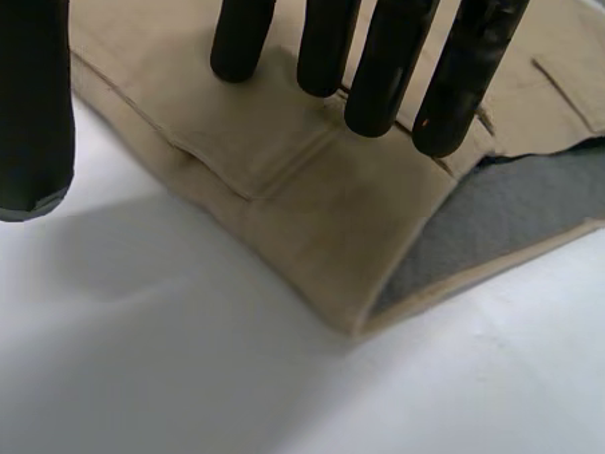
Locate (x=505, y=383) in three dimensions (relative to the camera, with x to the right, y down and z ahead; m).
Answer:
(0.062, 0.048, 0.171)

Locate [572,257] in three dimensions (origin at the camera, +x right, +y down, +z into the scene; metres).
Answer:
(0.112, 0.012, 0.232)

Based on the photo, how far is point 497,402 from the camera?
0.542ft

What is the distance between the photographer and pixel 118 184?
0.146 meters

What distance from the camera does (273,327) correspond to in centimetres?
14.4

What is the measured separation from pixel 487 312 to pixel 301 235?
73 mm

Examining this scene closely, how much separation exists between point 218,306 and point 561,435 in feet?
0.365

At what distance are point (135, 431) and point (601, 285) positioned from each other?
7.77 inches

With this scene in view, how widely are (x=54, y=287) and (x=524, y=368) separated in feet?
0.476

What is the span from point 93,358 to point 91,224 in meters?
0.037

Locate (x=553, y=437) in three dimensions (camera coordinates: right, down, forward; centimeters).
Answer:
(7.4, 6.2, 16.7)

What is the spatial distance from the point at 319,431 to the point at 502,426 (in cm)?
6.0

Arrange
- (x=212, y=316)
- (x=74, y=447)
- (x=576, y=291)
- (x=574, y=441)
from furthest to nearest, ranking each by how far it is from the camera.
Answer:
(x=576, y=291) > (x=574, y=441) > (x=212, y=316) > (x=74, y=447)

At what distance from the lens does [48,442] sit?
104 mm

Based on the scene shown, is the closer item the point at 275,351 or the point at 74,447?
the point at 74,447

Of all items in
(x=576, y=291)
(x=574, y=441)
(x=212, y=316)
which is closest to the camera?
(x=212, y=316)

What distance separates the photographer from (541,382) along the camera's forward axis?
179mm

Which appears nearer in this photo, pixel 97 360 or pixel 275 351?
pixel 97 360

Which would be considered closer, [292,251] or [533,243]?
[292,251]

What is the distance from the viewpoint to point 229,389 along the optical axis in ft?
0.421

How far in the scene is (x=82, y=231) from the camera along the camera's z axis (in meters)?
0.134

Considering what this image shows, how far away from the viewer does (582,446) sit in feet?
0.558

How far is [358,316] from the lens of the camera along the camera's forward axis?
15.6cm
